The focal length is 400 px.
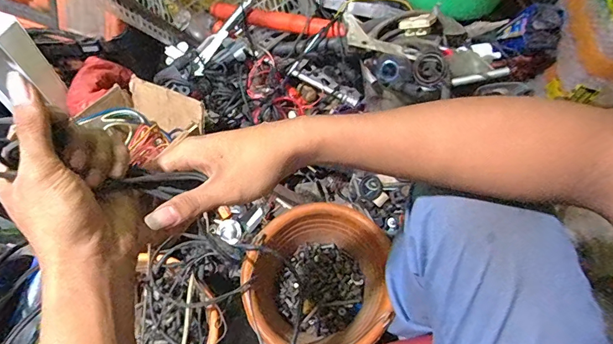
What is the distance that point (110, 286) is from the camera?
259 mm

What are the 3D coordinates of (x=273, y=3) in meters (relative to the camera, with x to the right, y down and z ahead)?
(-0.082, -0.409, 0.994)

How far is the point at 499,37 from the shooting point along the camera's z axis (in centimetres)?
97.0

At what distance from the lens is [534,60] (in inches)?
37.35

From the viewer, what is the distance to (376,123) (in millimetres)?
326

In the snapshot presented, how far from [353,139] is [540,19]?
800 mm

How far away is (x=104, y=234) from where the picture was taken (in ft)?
0.859

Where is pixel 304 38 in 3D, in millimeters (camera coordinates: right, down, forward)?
(-5, -298, 912)

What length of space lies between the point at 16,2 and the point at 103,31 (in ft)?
0.627

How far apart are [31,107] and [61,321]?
13.4 cm

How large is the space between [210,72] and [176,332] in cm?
53.2

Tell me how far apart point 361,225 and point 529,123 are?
0.429 metres

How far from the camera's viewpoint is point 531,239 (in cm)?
35.3

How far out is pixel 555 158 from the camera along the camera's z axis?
30.0 cm

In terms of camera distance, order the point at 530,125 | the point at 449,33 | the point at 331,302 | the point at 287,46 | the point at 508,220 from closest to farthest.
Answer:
the point at 530,125, the point at 508,220, the point at 331,302, the point at 449,33, the point at 287,46

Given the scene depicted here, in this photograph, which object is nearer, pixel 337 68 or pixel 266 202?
pixel 266 202

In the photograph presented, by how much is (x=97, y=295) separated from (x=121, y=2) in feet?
2.345

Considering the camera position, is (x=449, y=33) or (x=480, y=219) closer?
(x=480, y=219)

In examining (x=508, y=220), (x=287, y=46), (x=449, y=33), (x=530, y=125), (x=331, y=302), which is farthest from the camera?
(x=287, y=46)

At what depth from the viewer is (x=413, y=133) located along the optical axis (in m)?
0.321

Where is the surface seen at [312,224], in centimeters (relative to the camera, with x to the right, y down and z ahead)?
(1.1, 9.9, 74.3)

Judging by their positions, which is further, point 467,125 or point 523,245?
point 523,245

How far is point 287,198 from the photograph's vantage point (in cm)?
82.7
